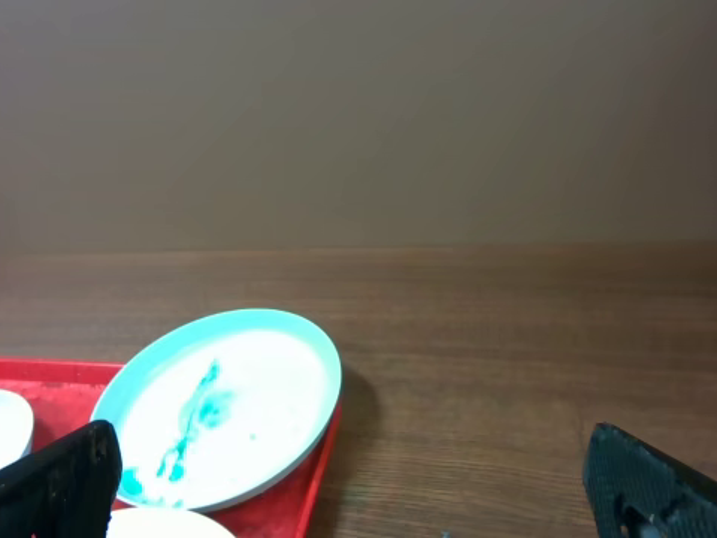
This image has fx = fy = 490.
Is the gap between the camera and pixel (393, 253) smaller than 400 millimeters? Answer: no
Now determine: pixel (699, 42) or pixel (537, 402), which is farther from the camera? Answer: pixel (699, 42)
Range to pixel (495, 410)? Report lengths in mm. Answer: 355
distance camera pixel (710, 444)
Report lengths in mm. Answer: 308
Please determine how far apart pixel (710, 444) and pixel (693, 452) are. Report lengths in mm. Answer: 14
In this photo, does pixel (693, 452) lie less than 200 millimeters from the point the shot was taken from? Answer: no
